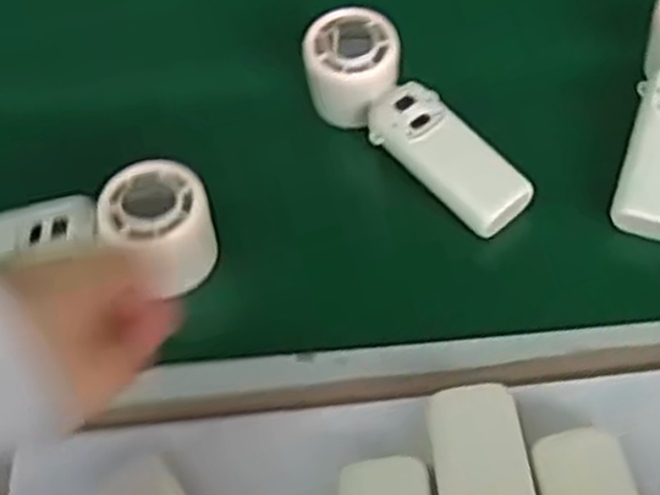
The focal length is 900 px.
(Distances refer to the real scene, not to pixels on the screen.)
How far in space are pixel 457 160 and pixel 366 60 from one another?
83mm

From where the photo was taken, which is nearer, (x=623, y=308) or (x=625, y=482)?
(x=625, y=482)

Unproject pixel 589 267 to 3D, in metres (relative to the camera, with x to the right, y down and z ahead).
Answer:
(0.155, 0.012, 0.526)

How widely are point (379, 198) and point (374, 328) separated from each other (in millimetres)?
80

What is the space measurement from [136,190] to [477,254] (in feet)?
0.664

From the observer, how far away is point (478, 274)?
21.40 inches

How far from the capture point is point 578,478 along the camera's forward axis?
403 millimetres

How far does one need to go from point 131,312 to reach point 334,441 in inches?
4.75

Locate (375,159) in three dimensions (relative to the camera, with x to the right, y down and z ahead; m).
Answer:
(0.029, -0.055, 0.563)

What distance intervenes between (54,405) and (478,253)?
29.1cm

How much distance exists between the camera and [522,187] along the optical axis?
0.508m

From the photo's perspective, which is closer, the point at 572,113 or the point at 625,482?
the point at 625,482

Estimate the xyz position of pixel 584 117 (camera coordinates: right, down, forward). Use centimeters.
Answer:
(16.1, -8.2, 55.5)

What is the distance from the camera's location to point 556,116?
554 mm

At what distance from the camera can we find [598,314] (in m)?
0.521

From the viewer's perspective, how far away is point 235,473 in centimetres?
43.5

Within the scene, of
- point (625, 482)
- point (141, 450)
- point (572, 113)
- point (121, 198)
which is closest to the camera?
point (625, 482)

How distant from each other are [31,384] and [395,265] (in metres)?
0.275

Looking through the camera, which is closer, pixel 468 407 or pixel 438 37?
pixel 468 407

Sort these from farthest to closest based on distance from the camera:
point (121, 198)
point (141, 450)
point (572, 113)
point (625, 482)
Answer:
point (572, 113) → point (121, 198) → point (141, 450) → point (625, 482)

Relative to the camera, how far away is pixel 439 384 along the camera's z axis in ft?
1.485

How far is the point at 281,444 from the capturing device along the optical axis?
0.443m

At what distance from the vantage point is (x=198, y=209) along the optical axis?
0.498 m
